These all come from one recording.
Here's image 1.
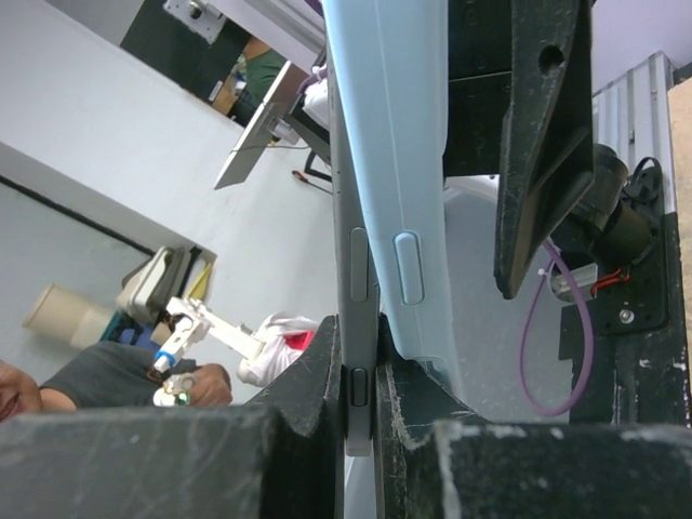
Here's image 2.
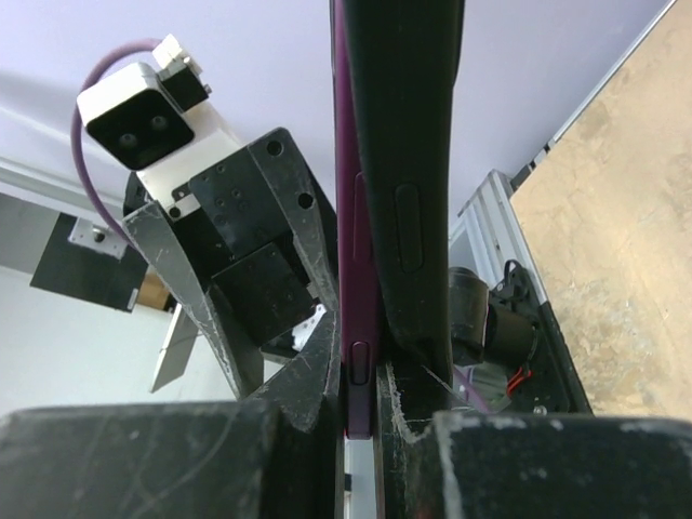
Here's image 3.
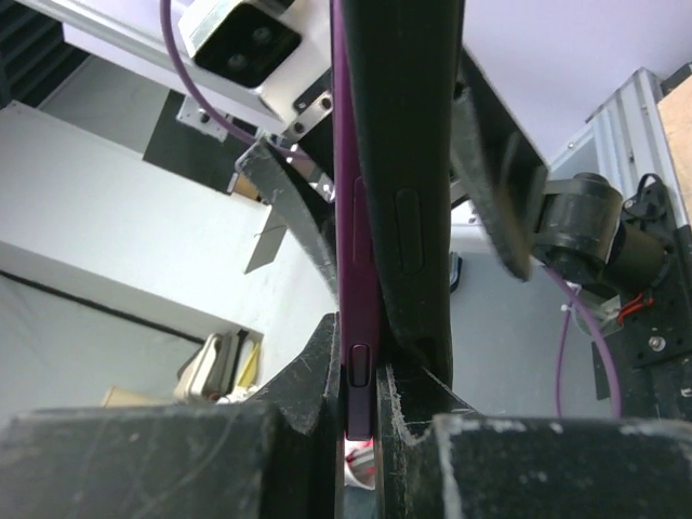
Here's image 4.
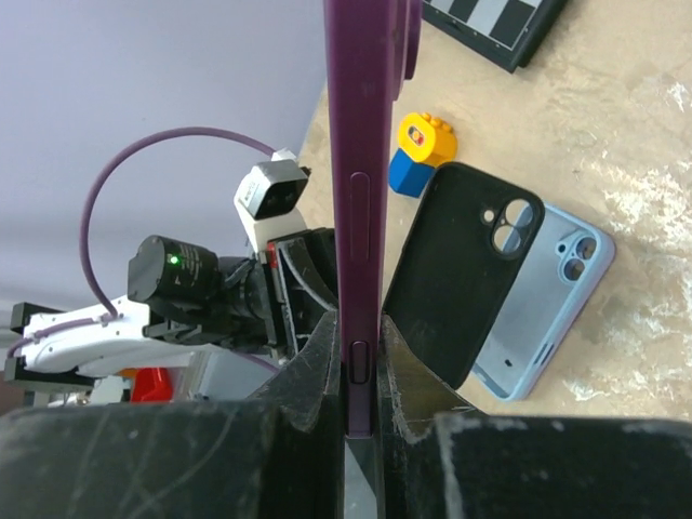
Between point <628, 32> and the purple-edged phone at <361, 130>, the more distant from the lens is point <628, 32>.
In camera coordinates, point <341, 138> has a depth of 7 cm.
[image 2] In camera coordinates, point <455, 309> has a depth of 45 cm.
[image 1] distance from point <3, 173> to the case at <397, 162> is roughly 294 cm
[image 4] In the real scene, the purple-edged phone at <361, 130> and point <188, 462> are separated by 5 cm, point to point.
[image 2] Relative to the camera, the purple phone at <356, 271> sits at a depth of 9 cm.
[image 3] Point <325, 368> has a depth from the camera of 10 cm.
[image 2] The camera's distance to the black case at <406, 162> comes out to 6 cm.
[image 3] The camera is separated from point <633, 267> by 43 cm.
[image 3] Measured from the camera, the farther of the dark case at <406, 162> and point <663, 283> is point <663, 283>.
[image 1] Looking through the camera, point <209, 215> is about 269 cm away.
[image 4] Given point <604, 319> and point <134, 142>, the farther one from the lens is point <134, 142>.
